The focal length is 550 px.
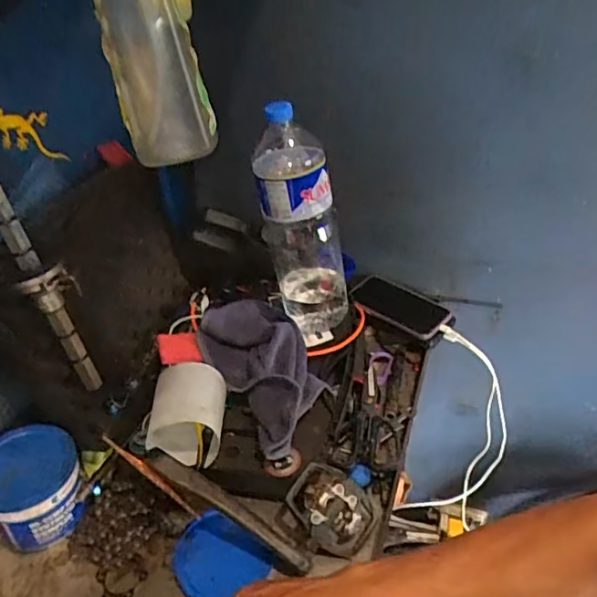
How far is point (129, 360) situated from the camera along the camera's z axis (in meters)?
0.743

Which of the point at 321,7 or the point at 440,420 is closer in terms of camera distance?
the point at 321,7

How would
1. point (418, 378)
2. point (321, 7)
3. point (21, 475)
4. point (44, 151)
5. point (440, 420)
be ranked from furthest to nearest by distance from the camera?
point (440, 420) > point (418, 378) > point (44, 151) > point (21, 475) > point (321, 7)

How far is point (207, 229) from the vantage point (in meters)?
0.803

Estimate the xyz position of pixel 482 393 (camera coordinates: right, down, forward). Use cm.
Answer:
(35.3, 18.3, 106.1)

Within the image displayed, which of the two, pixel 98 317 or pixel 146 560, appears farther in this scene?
pixel 98 317

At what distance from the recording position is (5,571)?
582 millimetres

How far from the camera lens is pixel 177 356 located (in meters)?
0.720

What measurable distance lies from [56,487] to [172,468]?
0.121 meters

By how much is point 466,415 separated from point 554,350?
0.785 ft

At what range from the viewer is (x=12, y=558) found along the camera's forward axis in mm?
592

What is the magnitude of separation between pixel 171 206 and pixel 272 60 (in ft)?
0.951

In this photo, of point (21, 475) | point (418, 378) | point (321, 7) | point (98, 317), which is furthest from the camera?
point (418, 378)

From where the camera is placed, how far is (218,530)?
618 mm

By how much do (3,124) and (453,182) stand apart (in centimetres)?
55.6

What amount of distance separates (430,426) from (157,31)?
912mm

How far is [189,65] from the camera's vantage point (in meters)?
0.358

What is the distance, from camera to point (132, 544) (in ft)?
1.968

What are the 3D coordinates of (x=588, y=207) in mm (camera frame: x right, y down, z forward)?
(424, -133, 809)

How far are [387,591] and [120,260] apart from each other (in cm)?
53.3

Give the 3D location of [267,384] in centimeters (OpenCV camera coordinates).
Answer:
(-3.7, 10.3, 66.1)

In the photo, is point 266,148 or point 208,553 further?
point 266,148

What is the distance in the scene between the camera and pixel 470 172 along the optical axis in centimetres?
74.8
